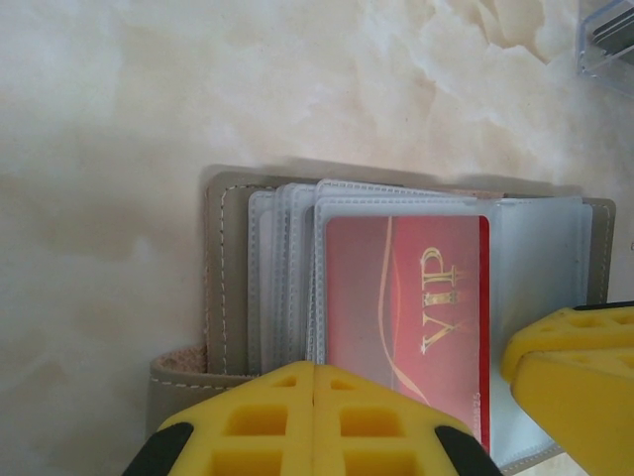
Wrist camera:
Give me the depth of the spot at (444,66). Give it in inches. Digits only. 5.2
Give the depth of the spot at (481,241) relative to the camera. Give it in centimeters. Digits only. 12.0
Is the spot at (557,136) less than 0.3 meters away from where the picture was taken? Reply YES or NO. YES.
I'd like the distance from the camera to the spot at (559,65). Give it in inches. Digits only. 6.3
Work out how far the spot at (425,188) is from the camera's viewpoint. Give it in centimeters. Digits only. 12.8
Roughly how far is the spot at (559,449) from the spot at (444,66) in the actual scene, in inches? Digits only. 6.0
